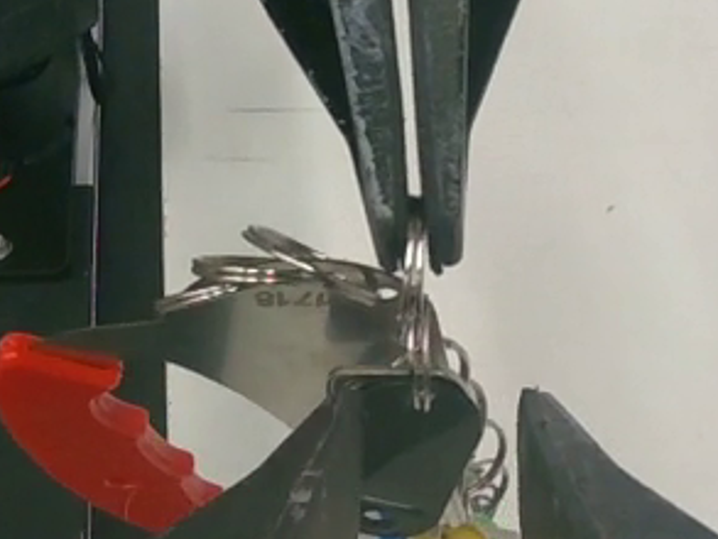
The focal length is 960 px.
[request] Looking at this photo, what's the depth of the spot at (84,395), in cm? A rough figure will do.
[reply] 17 centimetres
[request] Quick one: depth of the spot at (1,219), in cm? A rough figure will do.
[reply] 52 centimetres
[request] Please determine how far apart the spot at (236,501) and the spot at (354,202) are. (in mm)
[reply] 474 millimetres
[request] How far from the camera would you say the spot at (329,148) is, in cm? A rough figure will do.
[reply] 59 centimetres
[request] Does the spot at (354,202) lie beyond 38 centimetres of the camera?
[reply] Yes
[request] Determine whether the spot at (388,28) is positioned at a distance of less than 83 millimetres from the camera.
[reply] No
